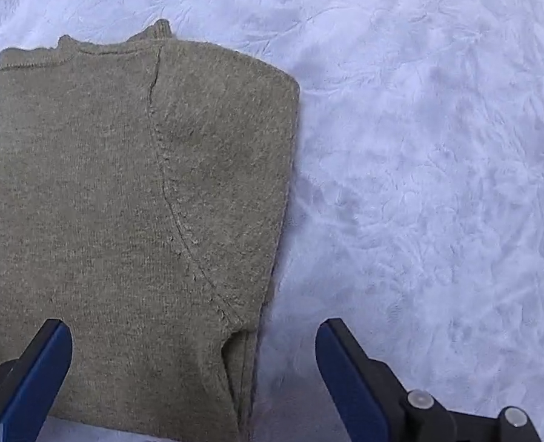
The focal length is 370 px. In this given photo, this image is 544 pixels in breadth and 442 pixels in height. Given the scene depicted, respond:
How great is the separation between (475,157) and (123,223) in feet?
0.85

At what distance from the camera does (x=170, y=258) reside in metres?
0.23

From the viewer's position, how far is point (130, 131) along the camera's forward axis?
0.23 meters

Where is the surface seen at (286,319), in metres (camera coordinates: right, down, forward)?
(0.010, 0.063, 0.232)

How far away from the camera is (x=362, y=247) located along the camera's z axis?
0.786ft

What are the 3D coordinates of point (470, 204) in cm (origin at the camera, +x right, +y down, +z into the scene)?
(14.8, -1.2, 24.6)

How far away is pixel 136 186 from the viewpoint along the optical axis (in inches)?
8.92

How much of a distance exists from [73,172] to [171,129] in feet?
0.24

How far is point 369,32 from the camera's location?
0.864ft

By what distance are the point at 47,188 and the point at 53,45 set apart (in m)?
0.15

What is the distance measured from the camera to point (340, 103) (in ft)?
0.84

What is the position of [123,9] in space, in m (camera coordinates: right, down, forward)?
(-0.121, -0.189, 0.270)

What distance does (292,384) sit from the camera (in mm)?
227

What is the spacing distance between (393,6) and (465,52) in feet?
0.24

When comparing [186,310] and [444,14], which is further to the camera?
[444,14]

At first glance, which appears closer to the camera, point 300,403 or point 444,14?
point 300,403

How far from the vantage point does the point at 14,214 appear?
217 mm

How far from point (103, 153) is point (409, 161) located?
0.697ft

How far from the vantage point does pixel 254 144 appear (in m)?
0.24

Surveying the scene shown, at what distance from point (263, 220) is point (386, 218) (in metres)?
0.08
